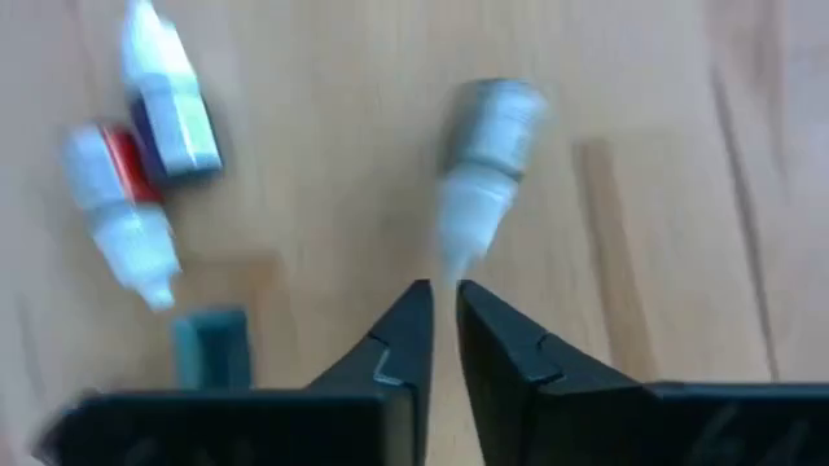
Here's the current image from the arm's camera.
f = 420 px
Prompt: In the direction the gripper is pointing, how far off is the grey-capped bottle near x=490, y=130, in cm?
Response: ~2.0 cm

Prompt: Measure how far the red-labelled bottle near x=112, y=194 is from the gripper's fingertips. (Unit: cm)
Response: ~8.9 cm

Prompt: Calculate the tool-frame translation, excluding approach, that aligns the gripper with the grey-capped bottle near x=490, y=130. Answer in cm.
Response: right 1.0 cm, up 4.2 cm

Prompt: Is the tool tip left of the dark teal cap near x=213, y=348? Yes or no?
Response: no

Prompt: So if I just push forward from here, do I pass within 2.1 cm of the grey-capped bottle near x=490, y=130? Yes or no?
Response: no

